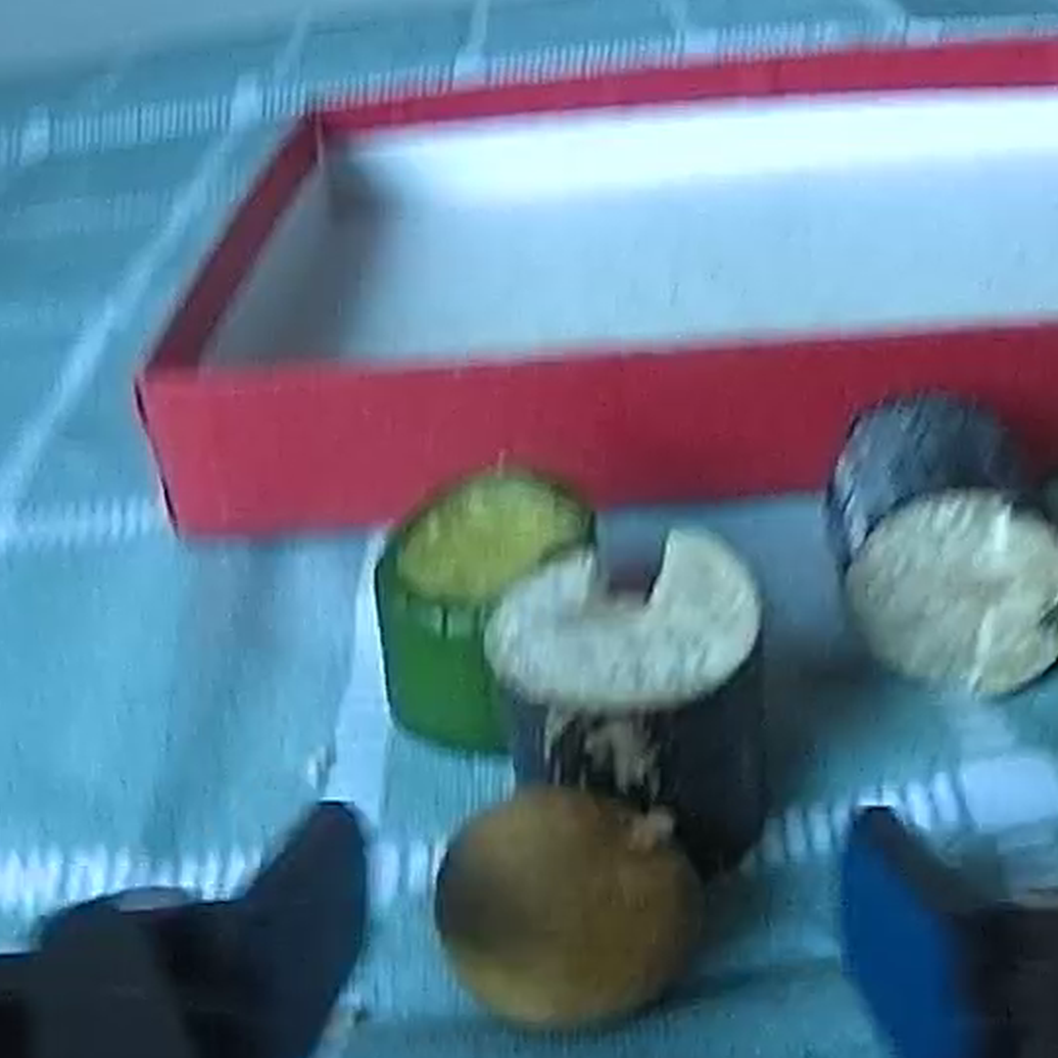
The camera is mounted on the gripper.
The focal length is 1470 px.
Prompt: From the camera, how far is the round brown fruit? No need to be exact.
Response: about 154 millimetres

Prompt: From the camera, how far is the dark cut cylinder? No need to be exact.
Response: about 167 millimetres

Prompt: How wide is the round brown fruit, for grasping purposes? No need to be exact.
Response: about 29 millimetres

